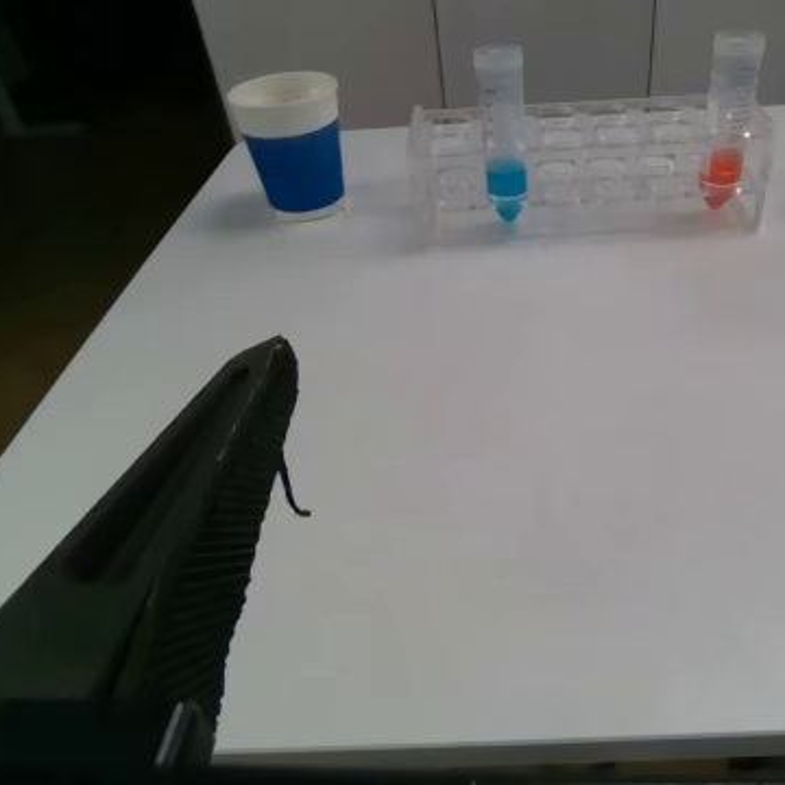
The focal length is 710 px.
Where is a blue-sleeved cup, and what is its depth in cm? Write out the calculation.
Pixel: (280, 101)
Edge pixels: (281, 72), (290, 218)
Apparent size = √((290 - 281)² + (218 - 72)²) = 146 px
Actual size ≈ 10.7 cm
Depth = focal length × actual size / apparent size = 710 × 10.7 / 146 = 52.0 cm
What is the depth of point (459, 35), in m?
1.29
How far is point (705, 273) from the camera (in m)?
0.45
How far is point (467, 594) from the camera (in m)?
0.29
